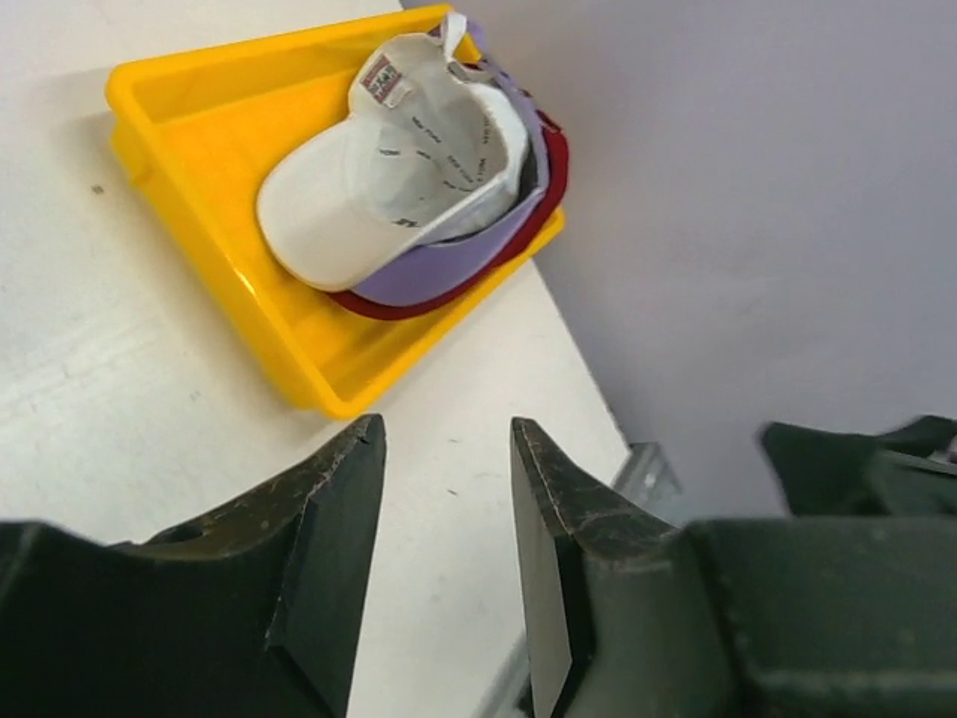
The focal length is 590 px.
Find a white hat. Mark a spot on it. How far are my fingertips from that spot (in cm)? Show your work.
Where the fingertips would meet: pixel (446, 431), depth ~ 14.9 cm
White hat: pixel (420, 168), depth ~ 53.7 cm
Ahead = object depth - fingertip depth = 53.7 - 14.9 = 38.8 cm
Right of the fingertips ~ -3.7 cm
Down from the fingertips ~ -19.6 cm
Straight-line distance = sqrt(ahead**2 + right**2 + down**2) = sqrt(38.8**2 + (-3.7)**2 + (-19.6)**2) = 43.6 cm
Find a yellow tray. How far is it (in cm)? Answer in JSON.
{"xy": [207, 118], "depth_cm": 42.6}
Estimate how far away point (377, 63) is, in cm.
53.0
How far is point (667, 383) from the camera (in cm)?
72.5
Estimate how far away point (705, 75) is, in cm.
54.6
